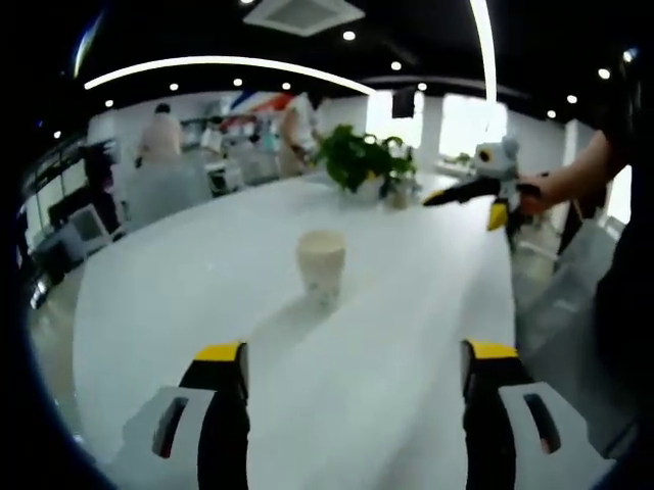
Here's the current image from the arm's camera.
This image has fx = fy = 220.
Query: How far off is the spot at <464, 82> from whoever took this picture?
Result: 118.3 in.
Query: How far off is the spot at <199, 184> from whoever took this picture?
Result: 33.2 in.
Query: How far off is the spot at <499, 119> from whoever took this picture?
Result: 136.2 in.
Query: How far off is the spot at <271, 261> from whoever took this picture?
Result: 17.9 in.
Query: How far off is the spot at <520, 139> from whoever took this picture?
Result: 132.9 in.
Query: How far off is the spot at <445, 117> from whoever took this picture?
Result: 163.8 in.
